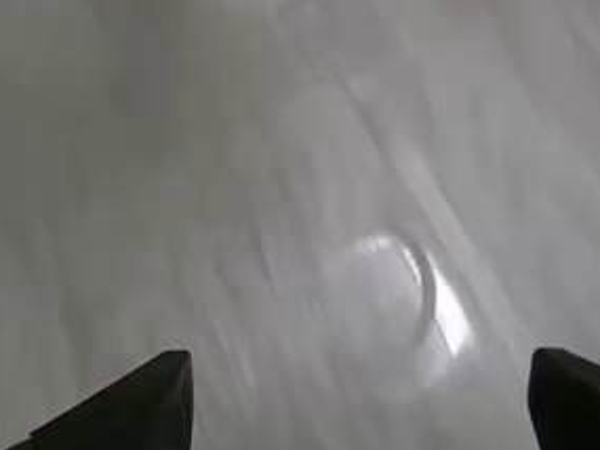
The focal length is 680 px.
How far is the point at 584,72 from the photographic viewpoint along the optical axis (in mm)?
196

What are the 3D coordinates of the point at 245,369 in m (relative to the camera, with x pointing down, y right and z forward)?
(0.037, -0.014, 0.174)

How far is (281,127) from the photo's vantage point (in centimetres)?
19.5

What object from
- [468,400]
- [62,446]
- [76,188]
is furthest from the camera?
[76,188]

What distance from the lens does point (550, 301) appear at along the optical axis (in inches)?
6.92

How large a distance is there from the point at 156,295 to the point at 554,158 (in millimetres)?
114

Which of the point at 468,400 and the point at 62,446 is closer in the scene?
the point at 62,446

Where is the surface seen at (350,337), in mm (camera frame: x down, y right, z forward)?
(29, 13, 176)

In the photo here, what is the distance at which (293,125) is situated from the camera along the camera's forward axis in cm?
19.5

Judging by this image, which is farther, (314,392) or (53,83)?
(53,83)

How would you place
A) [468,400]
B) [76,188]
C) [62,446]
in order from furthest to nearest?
[76,188]
[468,400]
[62,446]

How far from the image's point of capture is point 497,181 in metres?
0.187

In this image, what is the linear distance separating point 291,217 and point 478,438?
75 mm

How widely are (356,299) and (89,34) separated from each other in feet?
0.371

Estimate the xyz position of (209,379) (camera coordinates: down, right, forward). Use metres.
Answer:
(0.040, -0.023, 0.174)

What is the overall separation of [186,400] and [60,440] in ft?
0.097

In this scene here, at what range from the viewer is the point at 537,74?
19.6cm

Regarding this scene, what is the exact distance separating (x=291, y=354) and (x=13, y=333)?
0.244ft

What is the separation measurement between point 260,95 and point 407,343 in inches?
3.21

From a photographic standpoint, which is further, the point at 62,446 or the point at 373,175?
the point at 373,175

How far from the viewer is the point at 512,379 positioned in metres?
0.170

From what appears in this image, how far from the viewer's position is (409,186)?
7.39 inches

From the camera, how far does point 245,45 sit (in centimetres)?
20.4
